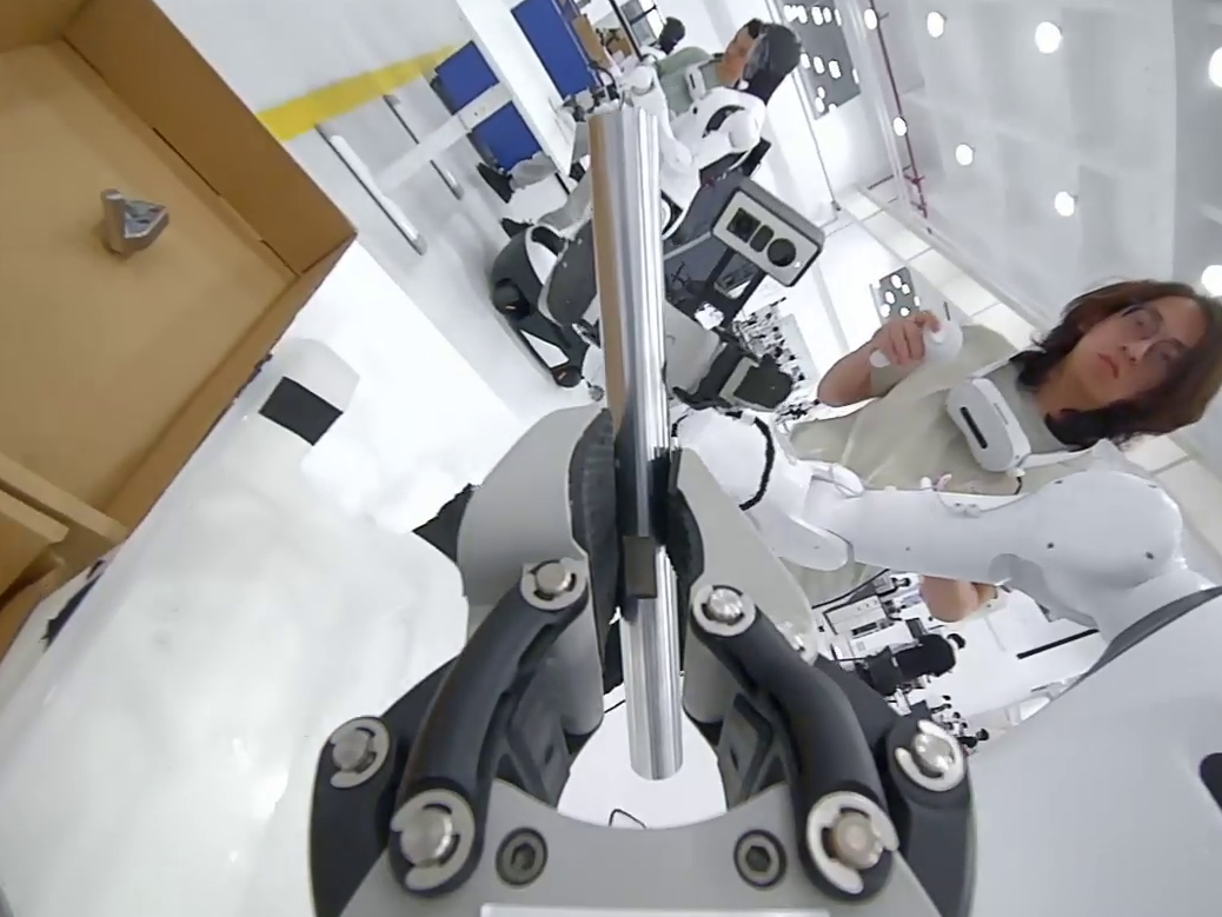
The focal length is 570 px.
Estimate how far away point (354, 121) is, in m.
2.037
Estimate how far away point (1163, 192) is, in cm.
341.1
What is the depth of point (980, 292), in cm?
540.8
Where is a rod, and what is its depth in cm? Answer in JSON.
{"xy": [628, 301], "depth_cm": 11.5}
